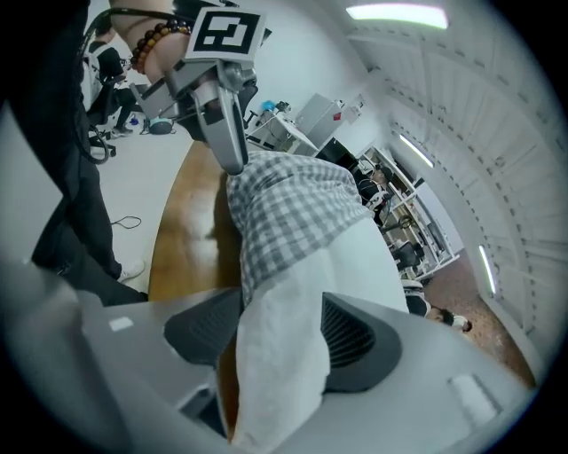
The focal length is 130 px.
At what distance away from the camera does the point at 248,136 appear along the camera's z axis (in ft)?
6.484

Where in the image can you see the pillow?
[354,258]

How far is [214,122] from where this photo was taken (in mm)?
113

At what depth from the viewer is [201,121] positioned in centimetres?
10.8

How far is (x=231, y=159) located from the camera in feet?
0.474

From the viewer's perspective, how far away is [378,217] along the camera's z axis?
133.4cm

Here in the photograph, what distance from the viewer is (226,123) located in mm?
118

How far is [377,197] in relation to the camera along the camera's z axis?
47.01 inches

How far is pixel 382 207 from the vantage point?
50.41 inches
